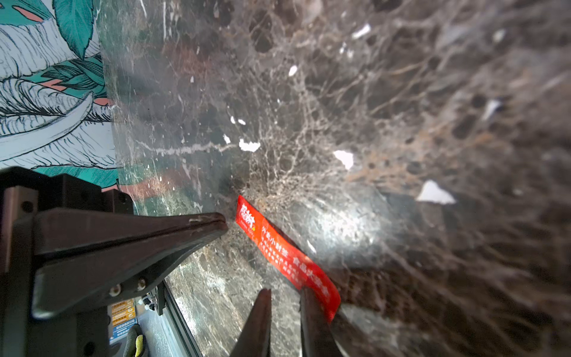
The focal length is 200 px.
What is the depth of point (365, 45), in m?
0.062
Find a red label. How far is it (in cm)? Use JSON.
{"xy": [284, 253], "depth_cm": 10.2}
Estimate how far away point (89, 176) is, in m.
0.523
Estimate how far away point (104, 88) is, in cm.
48.9
